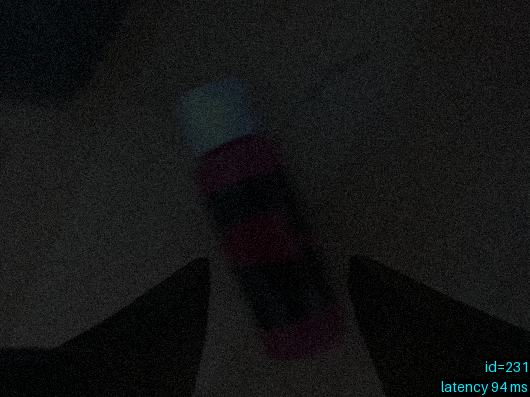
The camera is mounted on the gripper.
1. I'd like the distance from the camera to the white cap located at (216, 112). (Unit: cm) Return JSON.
{"value_cm": 13}
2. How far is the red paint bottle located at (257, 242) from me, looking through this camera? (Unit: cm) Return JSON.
{"value_cm": 13}
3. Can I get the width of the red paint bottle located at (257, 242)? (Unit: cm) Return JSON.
{"value_cm": 3}
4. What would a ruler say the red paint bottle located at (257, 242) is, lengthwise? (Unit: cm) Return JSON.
{"value_cm": 11}
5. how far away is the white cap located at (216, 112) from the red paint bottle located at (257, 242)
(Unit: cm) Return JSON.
{"value_cm": 5}
